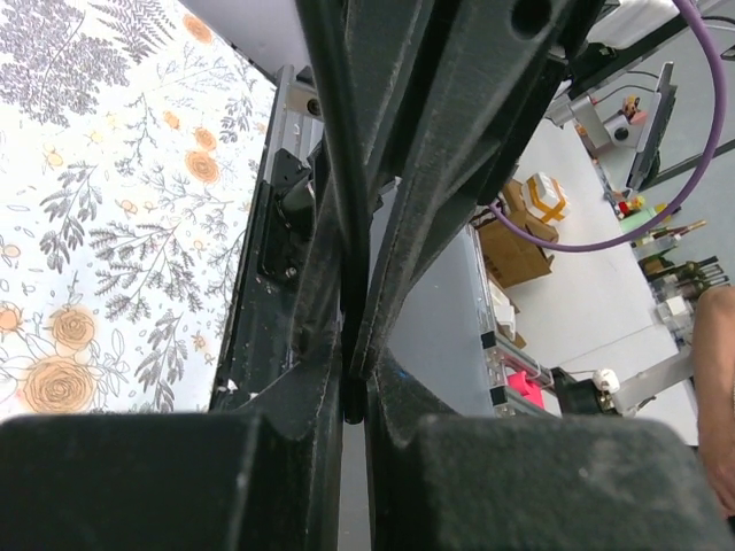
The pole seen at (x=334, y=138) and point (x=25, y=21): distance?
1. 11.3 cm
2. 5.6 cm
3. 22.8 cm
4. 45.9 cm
4.
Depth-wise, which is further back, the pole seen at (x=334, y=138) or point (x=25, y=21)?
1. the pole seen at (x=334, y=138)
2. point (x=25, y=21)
2.
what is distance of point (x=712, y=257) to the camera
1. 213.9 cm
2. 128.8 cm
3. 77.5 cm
1.
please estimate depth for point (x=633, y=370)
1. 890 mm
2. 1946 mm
2.
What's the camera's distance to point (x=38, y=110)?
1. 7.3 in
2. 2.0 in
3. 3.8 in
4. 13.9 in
4.
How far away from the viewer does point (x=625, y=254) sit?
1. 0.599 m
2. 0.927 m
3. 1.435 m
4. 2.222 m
4.
